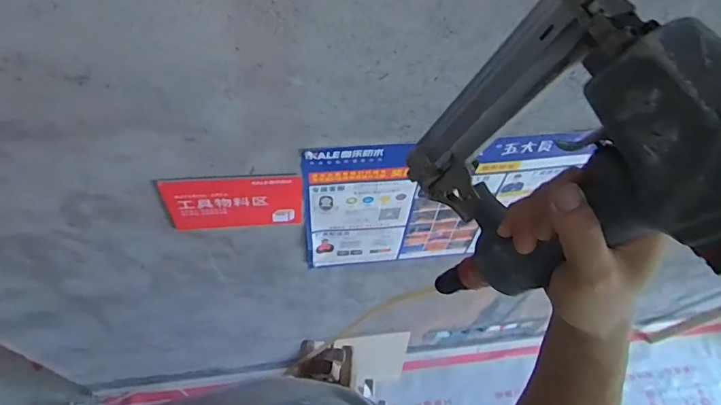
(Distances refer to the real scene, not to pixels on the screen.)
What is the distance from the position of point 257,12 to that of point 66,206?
638 millimetres

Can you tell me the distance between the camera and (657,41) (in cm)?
20.4

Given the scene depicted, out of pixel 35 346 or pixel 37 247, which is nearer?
pixel 37 247

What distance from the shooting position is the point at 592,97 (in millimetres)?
231

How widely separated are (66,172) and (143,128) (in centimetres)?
19.4

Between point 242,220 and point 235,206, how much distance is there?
0.06m

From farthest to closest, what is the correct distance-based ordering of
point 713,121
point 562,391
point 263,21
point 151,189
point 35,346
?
1. point 35,346
2. point 151,189
3. point 263,21
4. point 562,391
5. point 713,121

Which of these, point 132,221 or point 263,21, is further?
point 132,221

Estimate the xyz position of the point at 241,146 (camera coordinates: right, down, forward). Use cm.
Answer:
(-23.7, -11.1, 93.0)

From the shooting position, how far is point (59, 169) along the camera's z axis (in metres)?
0.91

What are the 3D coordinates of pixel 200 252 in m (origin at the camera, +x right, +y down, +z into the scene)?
(-0.426, 0.133, 1.246)

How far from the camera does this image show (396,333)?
2.11m

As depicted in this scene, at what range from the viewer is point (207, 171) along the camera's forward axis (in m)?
0.97

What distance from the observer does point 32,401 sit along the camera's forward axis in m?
2.10

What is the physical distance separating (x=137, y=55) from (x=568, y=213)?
2.291ft

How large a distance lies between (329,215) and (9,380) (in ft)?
6.34

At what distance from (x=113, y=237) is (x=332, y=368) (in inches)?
25.08

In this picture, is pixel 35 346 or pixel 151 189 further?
pixel 35 346

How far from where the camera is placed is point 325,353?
34.55 inches

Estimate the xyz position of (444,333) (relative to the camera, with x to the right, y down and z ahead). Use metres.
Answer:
(0.407, 0.635, 2.269)

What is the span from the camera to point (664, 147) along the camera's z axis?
8.28 inches

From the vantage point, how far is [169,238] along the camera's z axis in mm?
1169

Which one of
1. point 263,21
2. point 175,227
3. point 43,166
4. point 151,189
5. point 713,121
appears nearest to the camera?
point 713,121
